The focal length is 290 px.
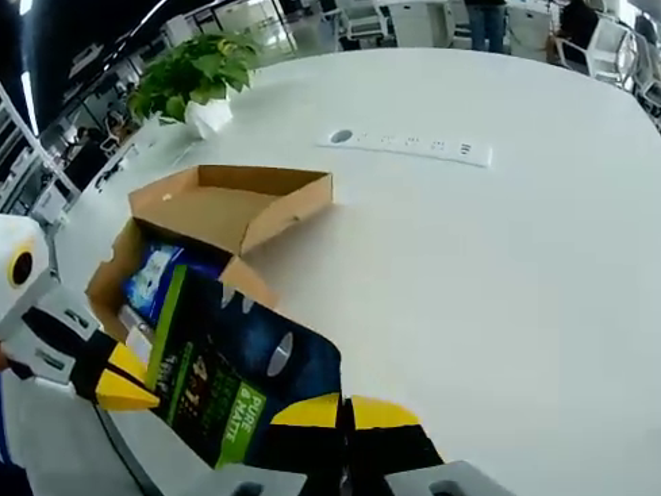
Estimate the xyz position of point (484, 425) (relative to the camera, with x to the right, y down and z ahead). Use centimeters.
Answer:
(12.5, 14.2, 17.3)

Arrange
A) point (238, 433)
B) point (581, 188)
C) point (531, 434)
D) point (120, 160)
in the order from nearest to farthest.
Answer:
point (238, 433) → point (531, 434) → point (581, 188) → point (120, 160)

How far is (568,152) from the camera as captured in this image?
1.019 feet

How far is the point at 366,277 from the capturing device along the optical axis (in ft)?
0.96

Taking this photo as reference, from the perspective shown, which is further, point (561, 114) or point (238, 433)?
point (561, 114)

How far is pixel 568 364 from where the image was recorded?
17.1cm

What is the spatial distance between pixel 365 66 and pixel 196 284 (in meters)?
0.79

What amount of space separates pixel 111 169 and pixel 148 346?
122.5cm

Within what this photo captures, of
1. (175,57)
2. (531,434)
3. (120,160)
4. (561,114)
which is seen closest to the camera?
(531,434)

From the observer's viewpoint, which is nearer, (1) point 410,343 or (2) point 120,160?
(1) point 410,343

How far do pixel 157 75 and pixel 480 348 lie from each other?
780mm

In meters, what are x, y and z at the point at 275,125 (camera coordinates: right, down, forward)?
(-0.128, -0.283, 0.602)

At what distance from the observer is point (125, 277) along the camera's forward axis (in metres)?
0.39

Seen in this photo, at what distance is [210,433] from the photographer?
5.39 inches

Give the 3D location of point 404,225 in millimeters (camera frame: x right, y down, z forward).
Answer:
(85, -27, 320)

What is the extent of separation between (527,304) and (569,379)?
0.280 feet

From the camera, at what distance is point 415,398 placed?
207 millimetres

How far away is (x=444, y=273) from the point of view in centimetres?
26.8

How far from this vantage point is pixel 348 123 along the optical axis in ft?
1.65

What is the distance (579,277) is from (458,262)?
0.14m

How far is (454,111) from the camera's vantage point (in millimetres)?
440

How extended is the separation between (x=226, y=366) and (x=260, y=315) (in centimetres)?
3.7
